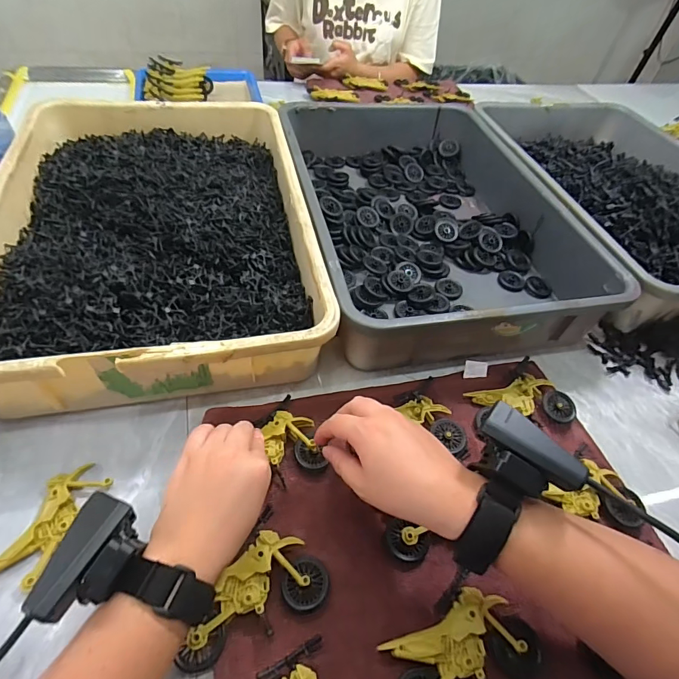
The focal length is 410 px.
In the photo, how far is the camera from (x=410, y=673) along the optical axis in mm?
305

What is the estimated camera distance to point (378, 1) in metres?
0.994

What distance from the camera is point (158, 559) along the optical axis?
10.37 inches

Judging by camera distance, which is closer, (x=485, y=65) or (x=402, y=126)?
(x=402, y=126)

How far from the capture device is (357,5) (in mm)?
1001

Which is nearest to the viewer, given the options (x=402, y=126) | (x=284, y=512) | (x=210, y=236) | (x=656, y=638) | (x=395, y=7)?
(x=656, y=638)

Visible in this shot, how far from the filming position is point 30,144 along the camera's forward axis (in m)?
0.556

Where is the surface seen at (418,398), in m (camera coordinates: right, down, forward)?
(0.085, 0.064, 0.449)

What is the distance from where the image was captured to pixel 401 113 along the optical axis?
2.526 feet

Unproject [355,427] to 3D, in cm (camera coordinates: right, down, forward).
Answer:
(1.2, 6.7, 31.5)

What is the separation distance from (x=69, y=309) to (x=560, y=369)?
1.835 ft

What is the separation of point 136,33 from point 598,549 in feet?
8.278

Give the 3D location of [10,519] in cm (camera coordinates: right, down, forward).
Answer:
(-27.7, 15.2, 34.9)

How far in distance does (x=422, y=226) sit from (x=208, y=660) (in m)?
0.587

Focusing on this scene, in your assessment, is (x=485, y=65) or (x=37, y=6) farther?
(x=37, y=6)

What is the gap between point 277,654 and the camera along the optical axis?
308mm

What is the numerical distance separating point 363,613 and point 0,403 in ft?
1.204

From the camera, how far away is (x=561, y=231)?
1.895ft

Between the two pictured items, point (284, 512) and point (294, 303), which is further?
point (294, 303)

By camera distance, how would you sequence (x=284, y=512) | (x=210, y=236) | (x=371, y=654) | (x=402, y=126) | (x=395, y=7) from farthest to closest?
1. (x=395, y=7)
2. (x=402, y=126)
3. (x=210, y=236)
4. (x=284, y=512)
5. (x=371, y=654)

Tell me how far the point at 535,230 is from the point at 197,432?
55.2cm

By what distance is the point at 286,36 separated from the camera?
3.753ft

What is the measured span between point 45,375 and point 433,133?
0.751m
